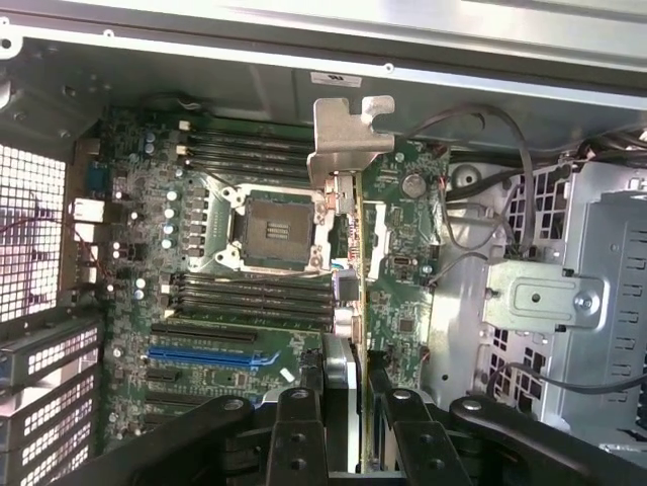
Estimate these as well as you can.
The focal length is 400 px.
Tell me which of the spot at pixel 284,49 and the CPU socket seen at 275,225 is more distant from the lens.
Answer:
The CPU socket seen at 275,225.
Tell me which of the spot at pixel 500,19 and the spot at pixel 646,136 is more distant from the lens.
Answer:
The spot at pixel 500,19.
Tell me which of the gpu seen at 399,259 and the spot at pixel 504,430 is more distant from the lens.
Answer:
The gpu seen at 399,259.
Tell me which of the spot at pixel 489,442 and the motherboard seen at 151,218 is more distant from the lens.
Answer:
The motherboard seen at 151,218.
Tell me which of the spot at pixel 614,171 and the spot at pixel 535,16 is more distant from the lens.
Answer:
The spot at pixel 535,16.
